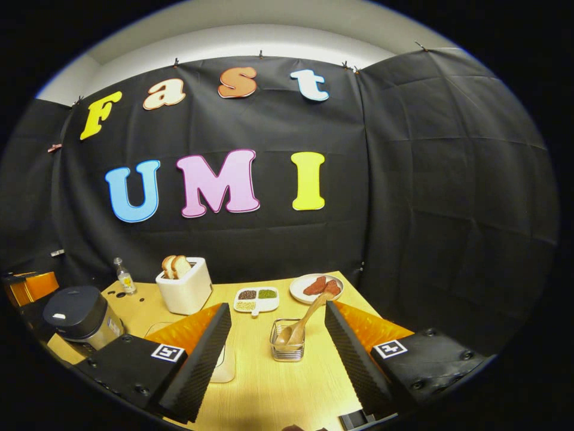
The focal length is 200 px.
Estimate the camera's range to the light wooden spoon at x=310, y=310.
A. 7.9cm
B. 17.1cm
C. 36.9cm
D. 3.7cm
C
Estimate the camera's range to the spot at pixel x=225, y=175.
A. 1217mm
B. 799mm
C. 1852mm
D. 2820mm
B
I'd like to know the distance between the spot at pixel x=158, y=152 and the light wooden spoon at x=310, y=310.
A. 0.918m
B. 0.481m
A
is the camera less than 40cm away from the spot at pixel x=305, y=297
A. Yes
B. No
B
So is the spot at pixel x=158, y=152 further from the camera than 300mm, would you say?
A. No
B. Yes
B
